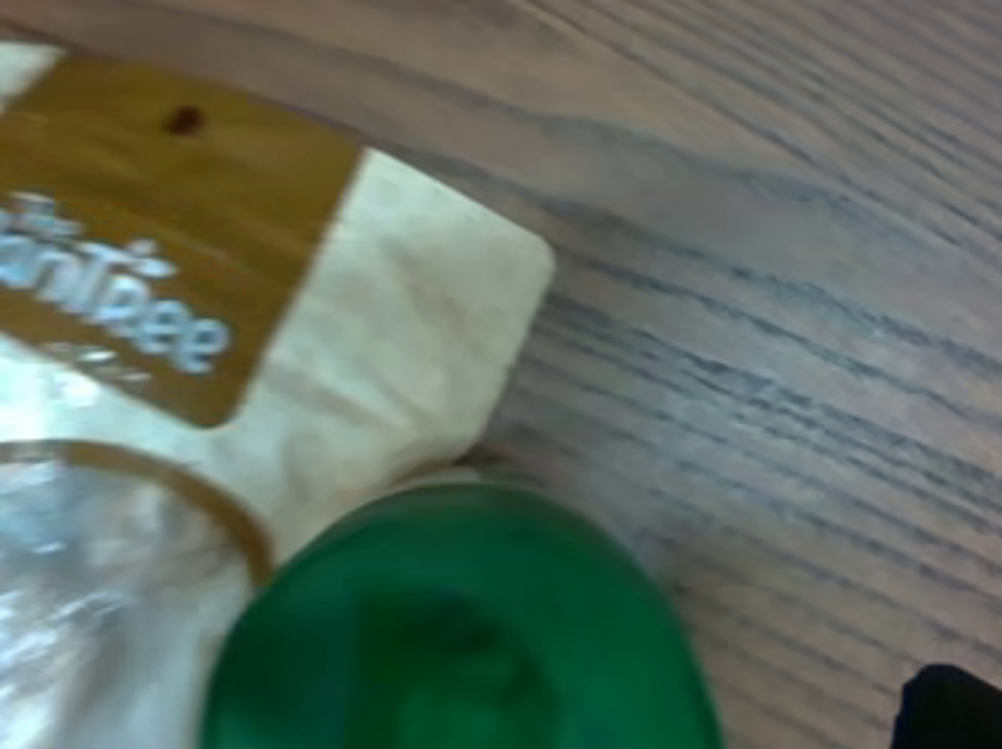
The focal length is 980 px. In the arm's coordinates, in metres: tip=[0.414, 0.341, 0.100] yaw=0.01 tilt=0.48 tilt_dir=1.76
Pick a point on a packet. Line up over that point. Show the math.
Packet: at (127, 317)
Going straight down, the gripper lands at: (448, 653)
Error right in the image ≈ -0.061 m
Error up in the image ≈ 0.045 m
Image right, in the arm's axes = (cos(yaw), sin(yaw)) = (cos(0.01), sin(0.01)) = (1.000, 0.010)
Image up, in the arm's axes = (-sin(yaw), cos(yaw)) = (-0.010, 1.000)
Move = error right · image right + error up · image up = -0.061 · (1.000, 0.010) + 0.045 · (-0.010, 1.000) = (-0.061, 0.044) m
New position = tip + move = (0.414, 0.341) + (-0.061, 0.044) = (0.353, 0.385) m
Distance to move = √((-0.061)² + 0.044²) = 0.075 m
Already lined up (within 0.02 m)? 0.075 ≥ 0.02, so no
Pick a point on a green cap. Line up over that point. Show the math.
Green cap: at (461, 732)
Going straight down, the gripper lands at: (448, 653)
Error right in the image ≈ 0.002 m
Error up in the image ≈ -0.009 m
Image right, in the arm's axes = (cos(yaw), sin(yaw)) = (cos(0.01), sin(0.01)) = (1.000, 0.010)
Image up, in the arm's axes = (-sin(yaw), cos(yaw)) = (-0.010, 1.000)
Move = error right · image right + error up · image up = 0.002 · (1.000, 0.010) + (-0.009) · (-0.010, 1.000) = (0.002, -0.009) m
New position = tip + move = (0.414, 0.341) + (0.002, -0.009) = (0.416, 0.332) m
Distance to move = √(0.002² + (-0.009)²) = 0.009 m
Already lined up (within 0.02 m)? 0.009 < 0.02, so yes
